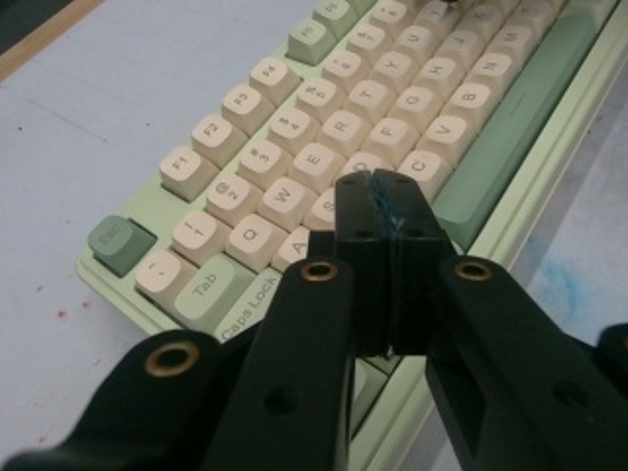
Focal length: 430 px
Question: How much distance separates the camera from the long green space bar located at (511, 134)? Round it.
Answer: Its depth is about 15 cm.

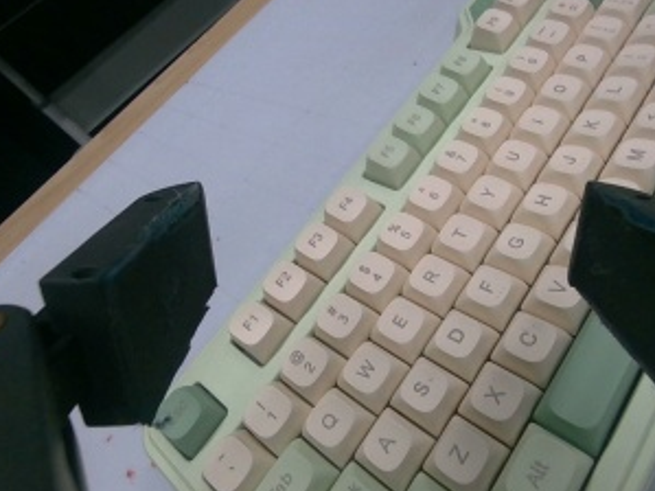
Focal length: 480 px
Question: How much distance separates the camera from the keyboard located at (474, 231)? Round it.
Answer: Its depth is about 16 cm.

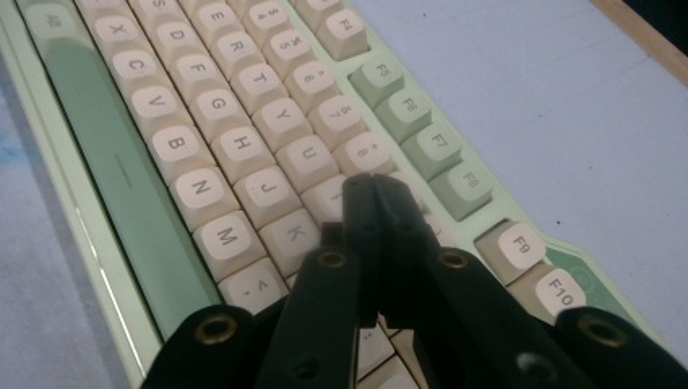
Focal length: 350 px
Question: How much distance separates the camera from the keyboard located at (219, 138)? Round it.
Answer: Its depth is about 12 cm.

